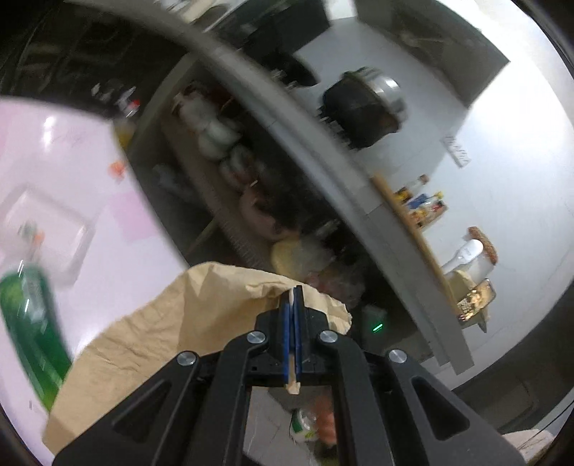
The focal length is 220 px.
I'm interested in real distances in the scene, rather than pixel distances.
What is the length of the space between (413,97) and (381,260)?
3.147ft

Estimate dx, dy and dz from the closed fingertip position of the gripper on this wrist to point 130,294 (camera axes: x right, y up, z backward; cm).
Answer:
(-19.2, -3.1, -8.5)

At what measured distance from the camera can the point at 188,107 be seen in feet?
2.63

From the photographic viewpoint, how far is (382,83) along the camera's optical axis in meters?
0.55

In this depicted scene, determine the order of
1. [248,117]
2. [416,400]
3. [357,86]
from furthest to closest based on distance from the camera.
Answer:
1. [248,117]
2. [357,86]
3. [416,400]

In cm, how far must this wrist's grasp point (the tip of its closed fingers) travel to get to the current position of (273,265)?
62.6

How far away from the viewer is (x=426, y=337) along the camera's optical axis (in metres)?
0.52

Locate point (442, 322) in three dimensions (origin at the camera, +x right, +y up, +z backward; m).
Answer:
(0.428, -0.226, -0.466)

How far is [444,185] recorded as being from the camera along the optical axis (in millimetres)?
858

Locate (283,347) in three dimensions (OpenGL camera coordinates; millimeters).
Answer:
(-1, -39, -75)

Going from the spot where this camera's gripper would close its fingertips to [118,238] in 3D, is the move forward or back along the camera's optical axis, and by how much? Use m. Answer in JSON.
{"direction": "forward", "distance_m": 0.110}

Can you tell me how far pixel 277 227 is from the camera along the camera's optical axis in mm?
670

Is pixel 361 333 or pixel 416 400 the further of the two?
pixel 361 333

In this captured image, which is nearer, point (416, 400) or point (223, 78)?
point (416, 400)

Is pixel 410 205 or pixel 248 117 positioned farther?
pixel 248 117

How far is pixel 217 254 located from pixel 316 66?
122.3 centimetres

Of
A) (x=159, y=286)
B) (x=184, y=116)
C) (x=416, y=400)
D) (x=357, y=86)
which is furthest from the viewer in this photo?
(x=184, y=116)

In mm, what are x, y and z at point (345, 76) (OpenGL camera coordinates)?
(209, 588, -607)

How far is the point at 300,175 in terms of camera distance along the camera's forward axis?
0.96m

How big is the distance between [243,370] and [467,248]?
99.4cm

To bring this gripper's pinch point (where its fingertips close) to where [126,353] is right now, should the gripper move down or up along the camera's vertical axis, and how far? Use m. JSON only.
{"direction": "down", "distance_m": 0.084}

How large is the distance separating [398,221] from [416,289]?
0.596ft

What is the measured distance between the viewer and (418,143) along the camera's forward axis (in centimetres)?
87.5

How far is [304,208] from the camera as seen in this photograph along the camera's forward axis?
1015 mm

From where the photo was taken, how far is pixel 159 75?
96.0 cm

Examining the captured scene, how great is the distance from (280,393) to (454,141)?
1460 mm

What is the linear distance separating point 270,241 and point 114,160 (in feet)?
1.99
